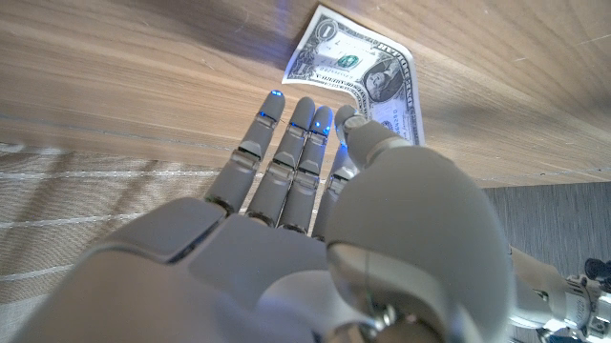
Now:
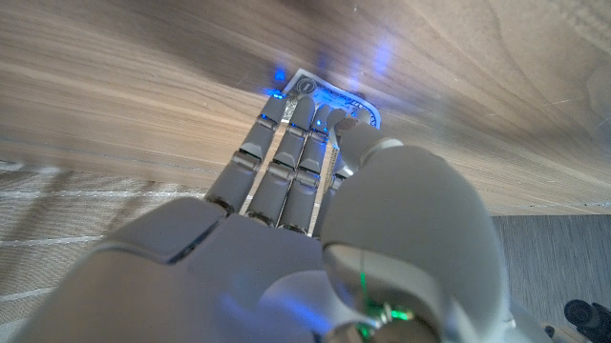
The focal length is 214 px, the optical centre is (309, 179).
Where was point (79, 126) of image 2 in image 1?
[73, 96]
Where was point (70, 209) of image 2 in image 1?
[75, 189]
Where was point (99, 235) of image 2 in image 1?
[107, 215]
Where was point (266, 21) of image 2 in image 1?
out of view
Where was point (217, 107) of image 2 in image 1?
[216, 64]
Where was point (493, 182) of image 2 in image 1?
[506, 147]
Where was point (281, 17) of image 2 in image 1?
out of view
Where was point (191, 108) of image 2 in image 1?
[188, 66]
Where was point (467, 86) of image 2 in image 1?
[497, 20]
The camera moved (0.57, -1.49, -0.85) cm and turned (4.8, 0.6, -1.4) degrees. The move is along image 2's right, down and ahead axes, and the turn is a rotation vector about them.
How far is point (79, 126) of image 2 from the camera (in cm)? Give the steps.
Same point in image 1: (73, 96)
Lens distortion: small, but non-square pixels can throw off triangulation
Depth by eye ~ 26.2 cm
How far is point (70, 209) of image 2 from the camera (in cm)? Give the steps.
Same point in image 1: (75, 189)
Lens distortion: small
With the camera's turn undone = (75, 189) rotated by (-4.8, -0.6, 1.4) degrees = (68, 201)
Parallax in y = 201 - 209 = -8 px, too small to triangulate
Depth by eye ~ 54.9 cm
